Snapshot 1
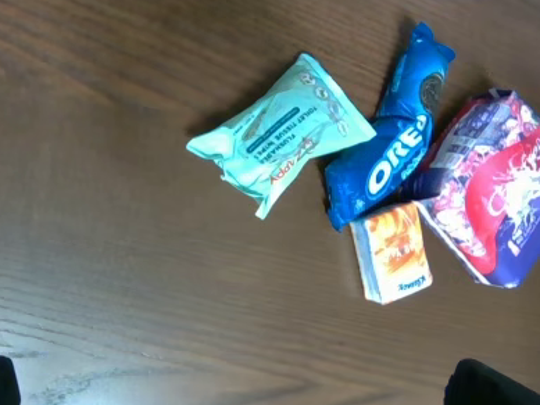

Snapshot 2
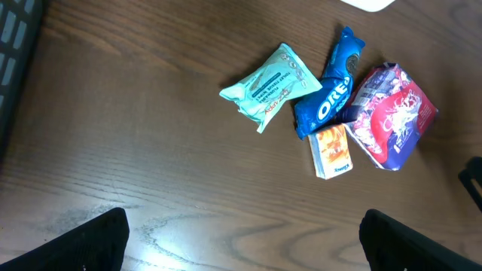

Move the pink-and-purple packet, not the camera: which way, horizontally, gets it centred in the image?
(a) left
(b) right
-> a
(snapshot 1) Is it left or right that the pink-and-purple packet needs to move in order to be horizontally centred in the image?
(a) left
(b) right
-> a
